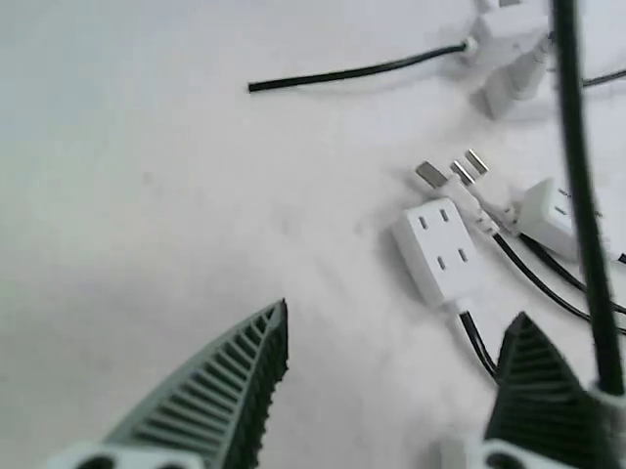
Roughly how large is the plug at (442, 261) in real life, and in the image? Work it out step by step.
True span ≈ 5.7 cm
Endpoints: (418, 207), (465, 310)
Apparent span = √((465 − 418)² + (310 − 207)²) = 113 px
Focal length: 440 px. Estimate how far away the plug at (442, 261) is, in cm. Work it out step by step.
Depth = focal length × true span ÷ apparent span = 440 × 5.7 ÷ 113 = 22.2 cm
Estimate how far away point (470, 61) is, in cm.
28.0
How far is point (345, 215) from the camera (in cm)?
23.9
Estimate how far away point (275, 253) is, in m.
0.228
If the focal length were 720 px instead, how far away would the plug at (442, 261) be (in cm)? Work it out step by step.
Depth = focal length × true span ÷ apparent span = 720 × 5.7 ÷ 113 = 36.3 cm
